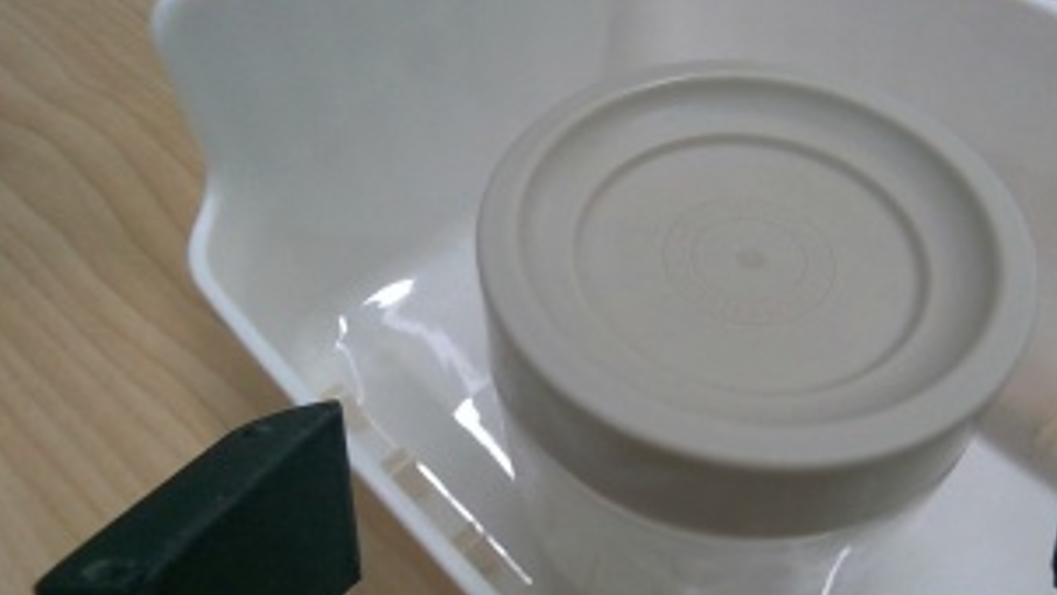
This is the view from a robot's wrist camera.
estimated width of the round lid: 7.7 cm
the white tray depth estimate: 17.8 cm
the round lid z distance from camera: 11.5 cm
